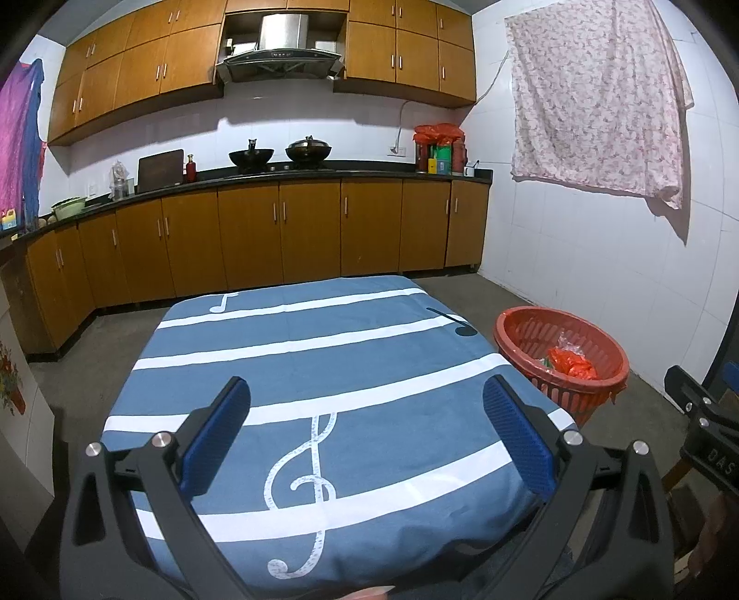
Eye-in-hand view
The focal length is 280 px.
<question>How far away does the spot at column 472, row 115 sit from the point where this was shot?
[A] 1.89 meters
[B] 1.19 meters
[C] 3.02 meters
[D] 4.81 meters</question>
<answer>[A] 1.89 meters</answer>
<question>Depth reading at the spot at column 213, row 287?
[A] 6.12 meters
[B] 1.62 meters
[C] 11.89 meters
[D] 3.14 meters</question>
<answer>[B] 1.62 meters</answer>
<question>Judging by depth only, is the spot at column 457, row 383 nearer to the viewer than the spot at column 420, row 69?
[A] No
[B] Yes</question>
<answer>[B] Yes</answer>
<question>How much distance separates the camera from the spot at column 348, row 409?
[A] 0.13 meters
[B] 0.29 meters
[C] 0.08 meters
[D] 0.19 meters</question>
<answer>[B] 0.29 meters</answer>
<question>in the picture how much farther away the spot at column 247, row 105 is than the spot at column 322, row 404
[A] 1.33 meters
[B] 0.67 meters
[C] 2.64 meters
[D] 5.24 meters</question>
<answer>[A] 1.33 meters</answer>
